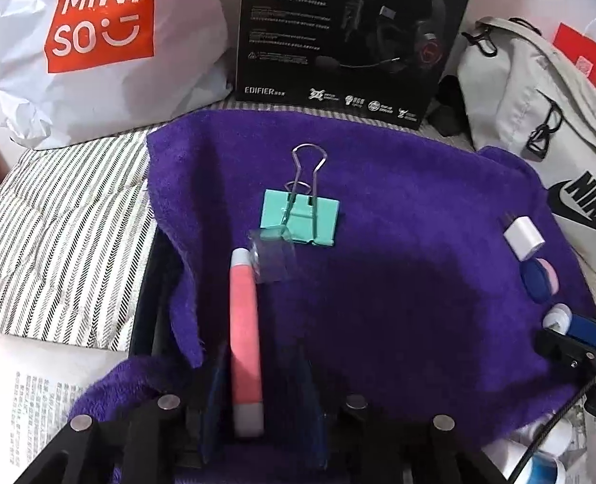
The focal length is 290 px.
How far away does the striped bed sheet seen at (51, 251) sit from the point where this was shot?
Depth: 5.5in.
camera to the purple towel seen at (409, 246) distance pls
Around 7.2in.
For this image, determine the depth of the teal binder clip seen at (300, 215).
Roughly 6.4in.
